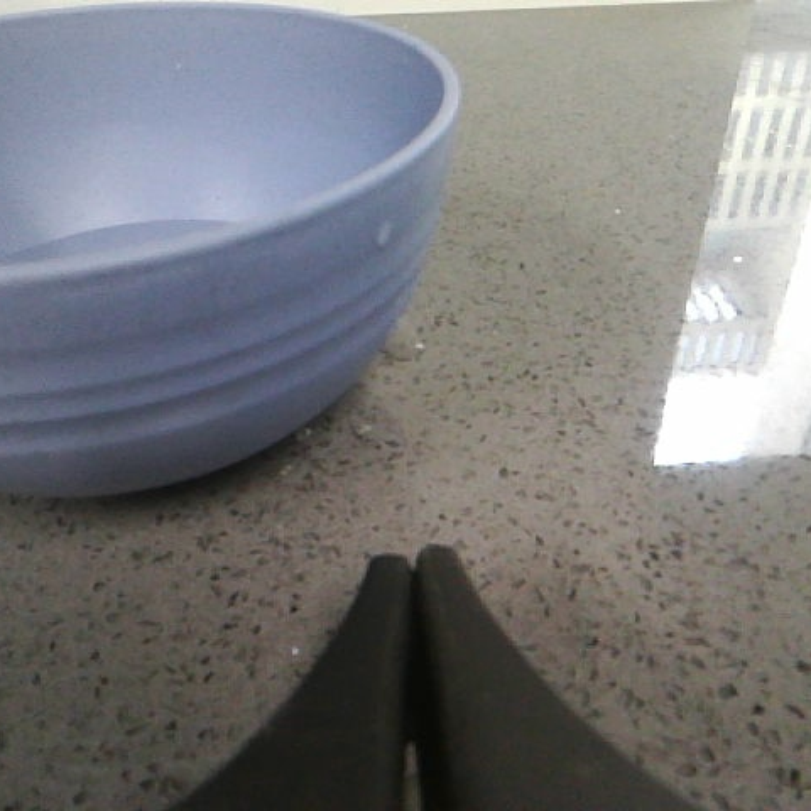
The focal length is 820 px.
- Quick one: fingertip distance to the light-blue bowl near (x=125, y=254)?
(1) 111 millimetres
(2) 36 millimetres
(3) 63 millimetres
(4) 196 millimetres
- 3
